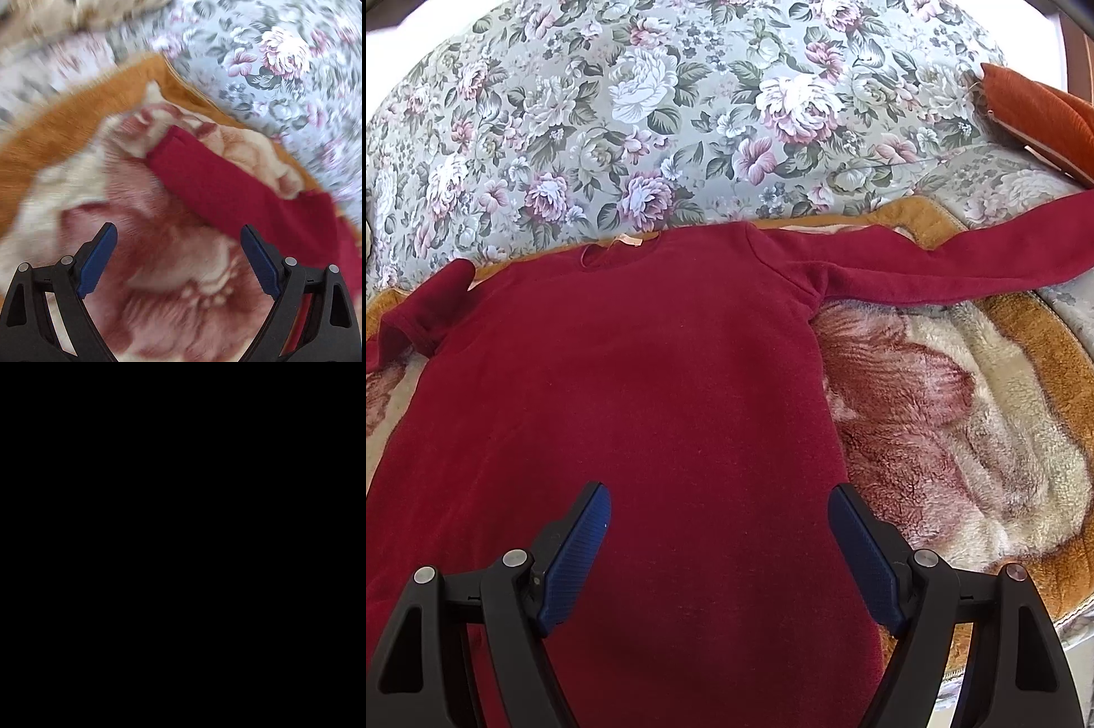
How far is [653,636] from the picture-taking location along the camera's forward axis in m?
0.10

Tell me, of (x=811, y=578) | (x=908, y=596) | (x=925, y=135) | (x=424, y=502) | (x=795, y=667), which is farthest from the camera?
(x=925, y=135)

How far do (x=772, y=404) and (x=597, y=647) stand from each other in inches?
5.66

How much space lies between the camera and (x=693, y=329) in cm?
23.2

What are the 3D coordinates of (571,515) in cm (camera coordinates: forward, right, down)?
(8.4, -4.5, 4.3)

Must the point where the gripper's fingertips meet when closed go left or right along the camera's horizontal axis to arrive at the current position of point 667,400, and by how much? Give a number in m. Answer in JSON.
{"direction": "left", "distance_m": 0.029}

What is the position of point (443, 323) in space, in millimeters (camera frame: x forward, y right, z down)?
(281, -311, -55)

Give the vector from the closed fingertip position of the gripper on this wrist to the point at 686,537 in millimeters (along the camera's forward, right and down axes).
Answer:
(9, -13, 25)

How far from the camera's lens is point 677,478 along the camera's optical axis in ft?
0.51

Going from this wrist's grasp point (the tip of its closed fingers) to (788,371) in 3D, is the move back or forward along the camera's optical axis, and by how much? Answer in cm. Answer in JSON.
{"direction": "forward", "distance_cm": 6.3}

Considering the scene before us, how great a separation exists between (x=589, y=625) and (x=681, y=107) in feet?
1.78

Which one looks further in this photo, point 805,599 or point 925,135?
point 925,135

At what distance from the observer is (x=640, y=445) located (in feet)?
0.56

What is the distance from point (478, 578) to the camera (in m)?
0.06

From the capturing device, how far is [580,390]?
0.657 feet

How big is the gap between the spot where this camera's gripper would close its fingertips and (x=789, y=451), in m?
0.05

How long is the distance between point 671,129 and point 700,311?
1.063ft

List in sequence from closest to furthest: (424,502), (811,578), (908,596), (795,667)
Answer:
(908,596) → (795,667) → (811,578) → (424,502)

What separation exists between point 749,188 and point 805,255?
19.2 cm

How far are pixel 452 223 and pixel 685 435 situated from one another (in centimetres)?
59.9

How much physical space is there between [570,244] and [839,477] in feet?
1.59

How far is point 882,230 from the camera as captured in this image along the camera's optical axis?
0.30 m

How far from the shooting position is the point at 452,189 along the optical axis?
40.4 cm

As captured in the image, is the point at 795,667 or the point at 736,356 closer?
the point at 795,667

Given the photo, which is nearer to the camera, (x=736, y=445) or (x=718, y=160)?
(x=736, y=445)

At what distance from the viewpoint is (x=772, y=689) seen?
0.279ft

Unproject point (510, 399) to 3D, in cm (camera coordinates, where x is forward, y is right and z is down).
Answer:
(20.0, -14.8, 2.2)
